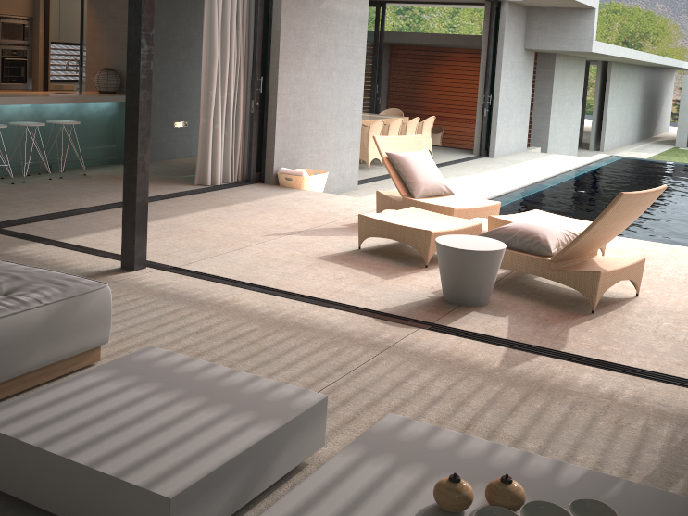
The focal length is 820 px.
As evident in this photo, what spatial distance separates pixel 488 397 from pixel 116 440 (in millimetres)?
1829

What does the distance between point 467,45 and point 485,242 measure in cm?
1388

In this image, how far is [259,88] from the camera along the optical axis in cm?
965

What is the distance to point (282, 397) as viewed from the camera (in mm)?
3199

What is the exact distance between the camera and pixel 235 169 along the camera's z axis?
979cm

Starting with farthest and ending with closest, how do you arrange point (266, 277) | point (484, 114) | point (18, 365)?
point (484, 114) > point (266, 277) > point (18, 365)

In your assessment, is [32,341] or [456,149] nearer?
[32,341]

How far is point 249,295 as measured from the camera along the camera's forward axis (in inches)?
209

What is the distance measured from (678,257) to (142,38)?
16.2ft

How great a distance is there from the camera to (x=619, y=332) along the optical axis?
200 inches

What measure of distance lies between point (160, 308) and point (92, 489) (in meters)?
2.41

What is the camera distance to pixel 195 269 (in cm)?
596

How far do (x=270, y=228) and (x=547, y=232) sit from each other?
2685 mm

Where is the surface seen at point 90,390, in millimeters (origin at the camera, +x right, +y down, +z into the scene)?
(-948, 488, 3172)

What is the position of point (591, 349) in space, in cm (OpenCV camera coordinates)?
(141, 52, 474)

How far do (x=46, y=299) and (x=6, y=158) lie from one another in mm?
6232

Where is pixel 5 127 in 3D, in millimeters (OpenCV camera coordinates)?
(-3551, -1368, 8568)

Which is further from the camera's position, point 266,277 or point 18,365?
point 266,277

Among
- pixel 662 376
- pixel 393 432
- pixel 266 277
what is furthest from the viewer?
pixel 266 277

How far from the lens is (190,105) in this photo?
38.0ft

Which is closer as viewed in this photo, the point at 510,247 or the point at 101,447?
the point at 101,447

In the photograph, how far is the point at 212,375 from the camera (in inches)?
133

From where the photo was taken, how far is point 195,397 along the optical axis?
10.4 ft
